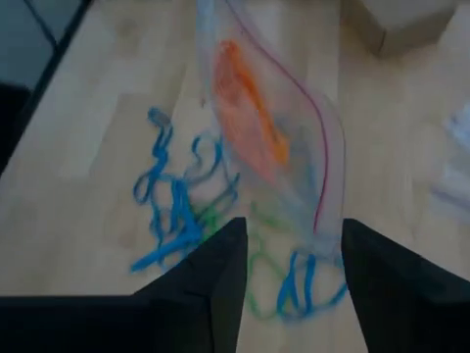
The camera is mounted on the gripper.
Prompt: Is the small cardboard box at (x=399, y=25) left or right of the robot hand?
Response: To reach the small cardboard box at (x=399, y=25), the hand has to go right.

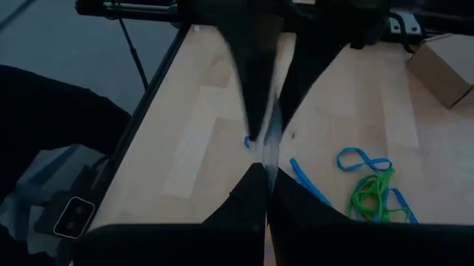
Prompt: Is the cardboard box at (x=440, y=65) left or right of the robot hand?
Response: To reach the cardboard box at (x=440, y=65), the hand has to go right.

